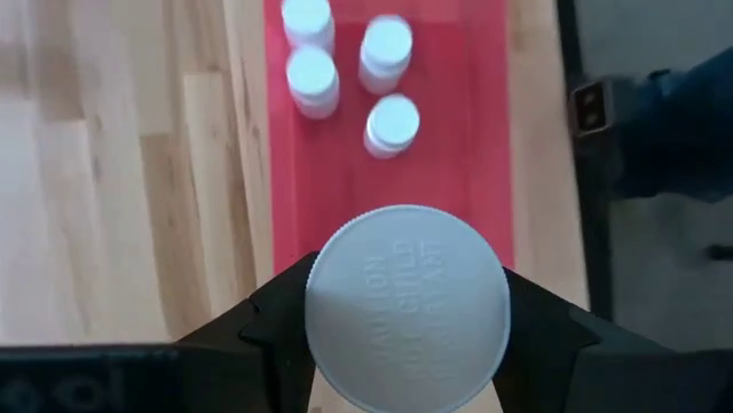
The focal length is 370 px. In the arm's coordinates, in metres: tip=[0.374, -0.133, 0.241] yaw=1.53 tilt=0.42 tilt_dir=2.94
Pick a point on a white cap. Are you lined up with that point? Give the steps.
White cap: at (408, 288)
Spot straight below the gripper: (403, 273)
Error right in the picture ≈ -0.004 m
Error up in the picture ≈ 0.000 m
Picture right, in the arm's axes = (cos(yaw), sin(yaw)) = (cos(1.53), sin(1.53)) = (0.041, 0.999)
Picture up, in the arm's axes = (-sin(yaw), cos(yaw)) = (-0.999, 0.041)
Move = error right · picture right + error up · picture up = -0.004 · (0.041, 0.999) + 0.000 · (-0.999, 0.041) = (0.000, -0.004) m
Target = tip + move = (0.374, -0.133) + (0.000, -0.004) = (0.374, -0.137) m
Distance to move = √(0.000² + (-0.004)²) = 0.004 m
Lined up (within 0.02 m)? 0.004 < 0.02, so yes
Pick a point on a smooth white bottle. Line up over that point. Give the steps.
Smooth white bottle: at (309, 24)
Spot straight below the gripper: (403, 273)
Error right in the picture ≈ -0.043 m
Error up in the picture ≈ 0.165 m
Picture right, in the arm's axes = (cos(yaw), sin(yaw)) = (cos(1.53), sin(1.53)) = (0.041, 0.999)
Picture up, in the arm's axes = (-sin(yaw), cos(yaw)) = (-0.999, 0.041)
Move = error right · picture right + error up · picture up = -0.043 · (0.041, 0.999) + 0.165 · (-0.999, 0.041) = (-0.167, -0.036) m
Target = tip + move = (0.374, -0.133) + (-0.167, -0.036) = (0.207, -0.169) m
Distance to move = √((-0.167)² + (-0.036)²) = 0.171 m
Lined up before the move (within 0.02 m)? 0.171 ≥ 0.02, so no
